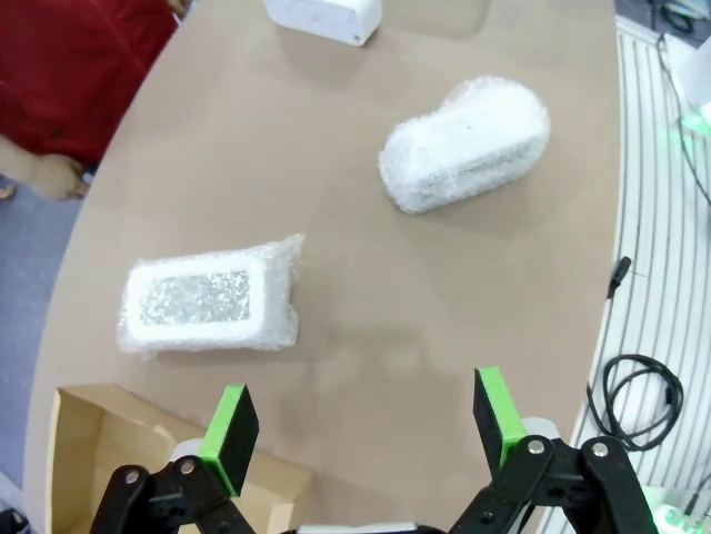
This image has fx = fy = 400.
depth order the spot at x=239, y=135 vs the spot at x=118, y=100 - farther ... The spot at x=118, y=100
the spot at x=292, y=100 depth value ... 42 centimeters
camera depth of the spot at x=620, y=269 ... 46 centimeters
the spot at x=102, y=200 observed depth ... 42 centimeters
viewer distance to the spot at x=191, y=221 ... 40 centimeters
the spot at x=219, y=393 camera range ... 36 centimeters
